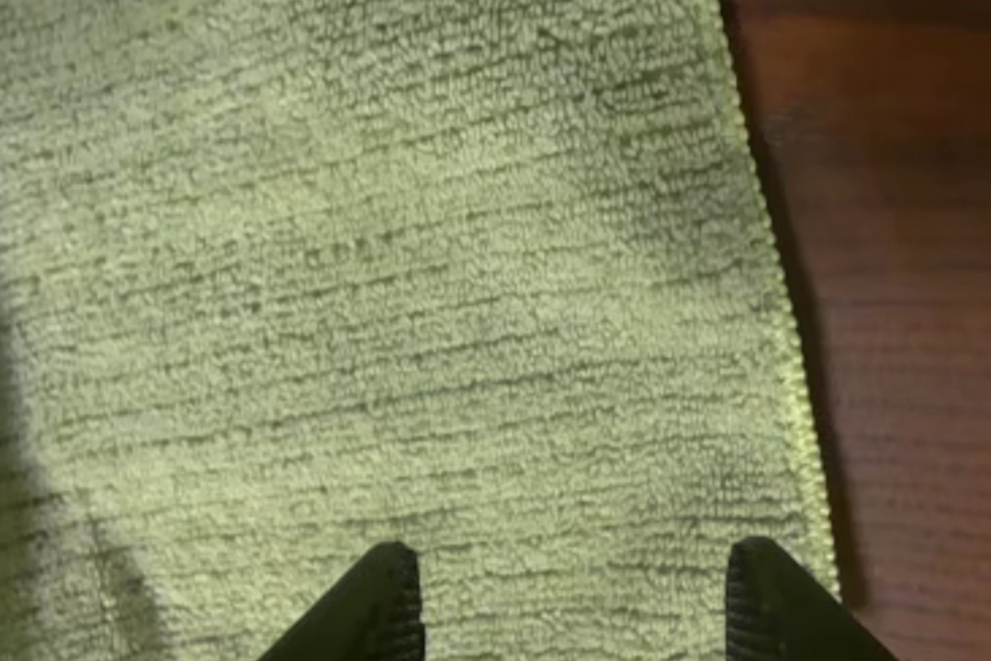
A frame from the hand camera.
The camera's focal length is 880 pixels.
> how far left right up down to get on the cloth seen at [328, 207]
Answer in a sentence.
Depth aside, aligning with the cloth seen at [328, 207] needs a move of 4.2 cm left and 1.9 cm up.
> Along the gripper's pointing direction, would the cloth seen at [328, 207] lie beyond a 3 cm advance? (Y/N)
Y
